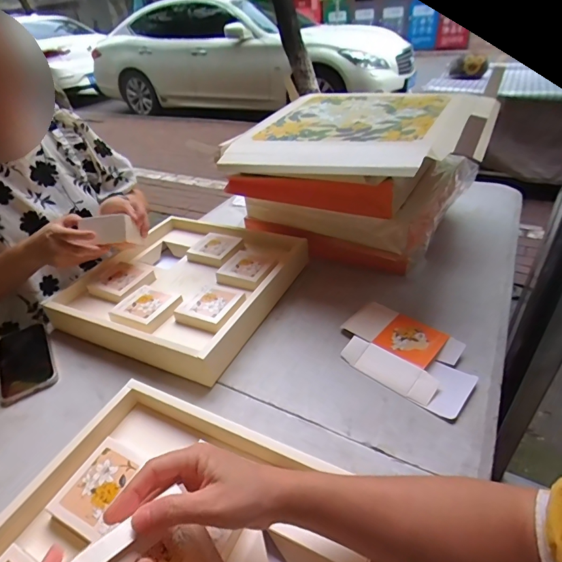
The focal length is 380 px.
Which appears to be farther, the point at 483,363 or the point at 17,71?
the point at 17,71

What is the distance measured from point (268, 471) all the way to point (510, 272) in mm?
601

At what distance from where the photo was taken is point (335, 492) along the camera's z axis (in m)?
0.306

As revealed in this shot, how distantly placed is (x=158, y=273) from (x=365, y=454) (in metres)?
0.498

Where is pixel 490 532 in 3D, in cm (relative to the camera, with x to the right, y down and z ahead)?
(16.2, 19.4, 29.5)

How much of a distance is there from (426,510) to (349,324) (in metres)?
0.331

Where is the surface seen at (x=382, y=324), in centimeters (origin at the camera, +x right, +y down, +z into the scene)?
(16.3, 7.1, 61.8)

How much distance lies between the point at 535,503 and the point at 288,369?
1.102 ft

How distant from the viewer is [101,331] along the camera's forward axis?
0.609 metres

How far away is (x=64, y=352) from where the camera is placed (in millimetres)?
641

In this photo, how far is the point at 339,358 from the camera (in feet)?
1.900

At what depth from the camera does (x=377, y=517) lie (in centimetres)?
30.0

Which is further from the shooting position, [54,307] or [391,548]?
[54,307]

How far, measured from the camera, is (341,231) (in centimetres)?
72.1

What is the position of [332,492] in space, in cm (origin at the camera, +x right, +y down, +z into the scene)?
(4.1, 16.9, 30.5)

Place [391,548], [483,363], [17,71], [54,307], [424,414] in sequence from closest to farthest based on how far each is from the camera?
[391,548]
[424,414]
[483,363]
[54,307]
[17,71]

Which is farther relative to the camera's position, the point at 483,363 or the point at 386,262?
the point at 386,262

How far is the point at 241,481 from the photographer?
0.294m

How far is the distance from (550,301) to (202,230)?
72.1 cm

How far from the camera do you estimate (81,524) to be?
0.370 metres

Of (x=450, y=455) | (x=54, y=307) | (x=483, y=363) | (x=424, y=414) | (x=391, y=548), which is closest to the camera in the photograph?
(x=391, y=548)

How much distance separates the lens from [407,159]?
56.2 centimetres

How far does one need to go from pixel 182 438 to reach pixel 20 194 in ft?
2.046
